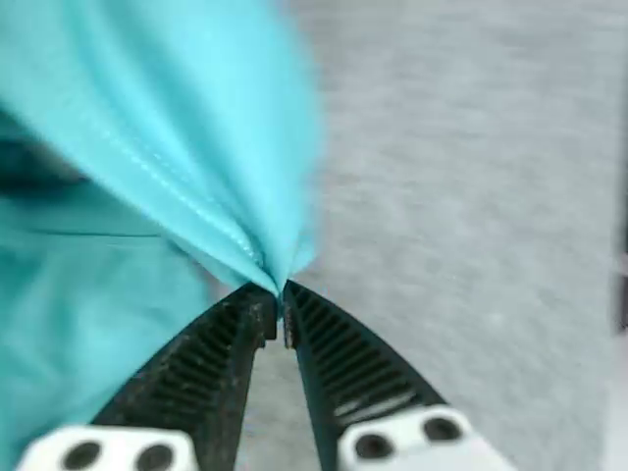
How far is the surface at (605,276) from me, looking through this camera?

0.279 meters

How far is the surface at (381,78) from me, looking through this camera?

0.190 meters

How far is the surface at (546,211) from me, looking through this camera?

0.247 meters

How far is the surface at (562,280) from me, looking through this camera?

0.264 meters

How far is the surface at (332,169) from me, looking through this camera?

0.190 meters

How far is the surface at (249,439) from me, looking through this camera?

0.200 meters

